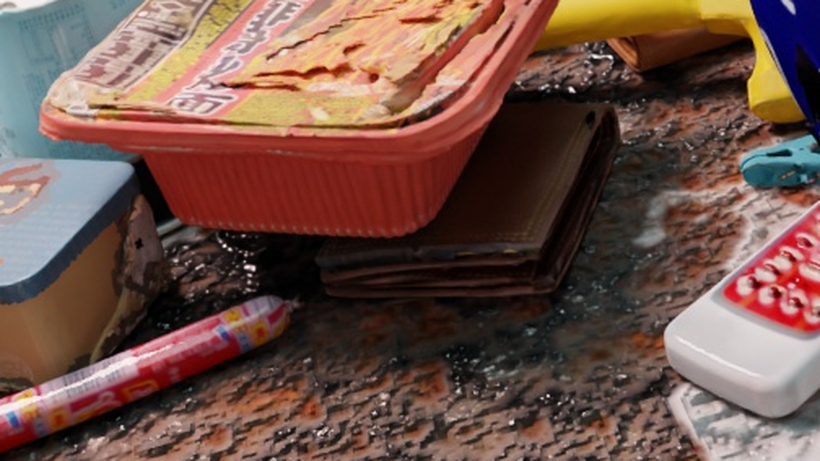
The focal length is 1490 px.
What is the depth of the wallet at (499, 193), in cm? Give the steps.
Opposite edges: (328, 293), (614, 111)
Actual span ~ 14.2 cm
Span in the image = sqrt((614 - 328)**2 + (293 - 111)**2) = 339 px
Depth = focal length * actual span / span in the image = 1490 * 14.2 / 339 = 62.4 cm
